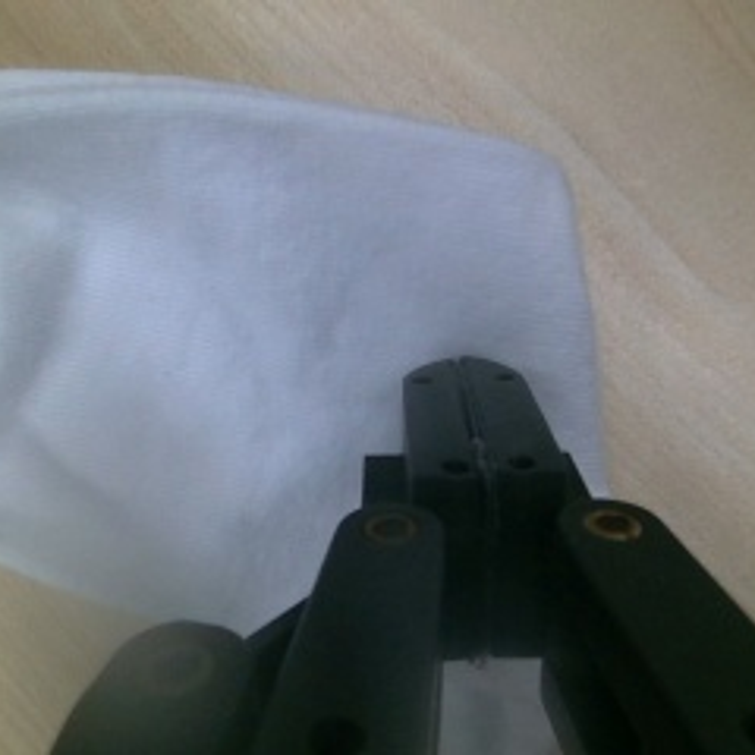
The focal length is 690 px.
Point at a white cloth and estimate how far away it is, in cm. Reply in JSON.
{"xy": [92, 404], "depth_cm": 10.0}
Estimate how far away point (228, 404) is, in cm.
9.8
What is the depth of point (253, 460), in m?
0.099
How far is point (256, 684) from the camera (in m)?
0.057
